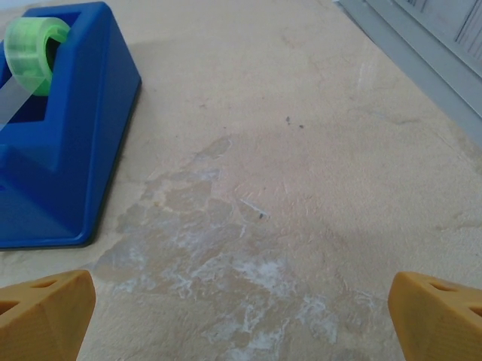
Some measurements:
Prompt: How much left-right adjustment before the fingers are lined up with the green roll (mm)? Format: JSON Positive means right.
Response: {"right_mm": -110}

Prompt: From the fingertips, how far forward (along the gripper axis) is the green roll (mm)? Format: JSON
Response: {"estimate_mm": 101}

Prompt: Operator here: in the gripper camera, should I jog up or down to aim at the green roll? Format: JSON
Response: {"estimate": "up"}

